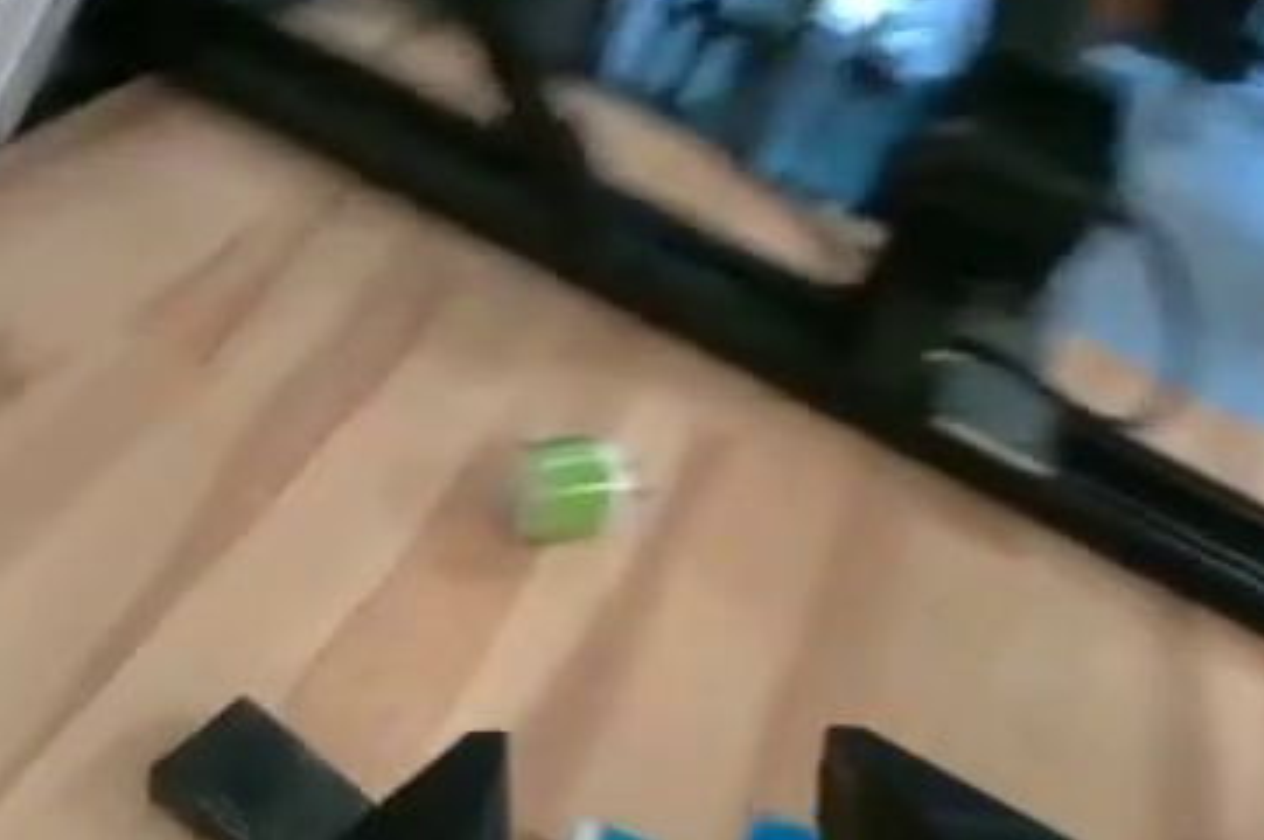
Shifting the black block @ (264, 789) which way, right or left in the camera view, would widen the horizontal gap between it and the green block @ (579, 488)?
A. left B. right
A

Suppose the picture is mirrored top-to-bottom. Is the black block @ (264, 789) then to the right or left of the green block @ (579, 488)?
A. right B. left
B

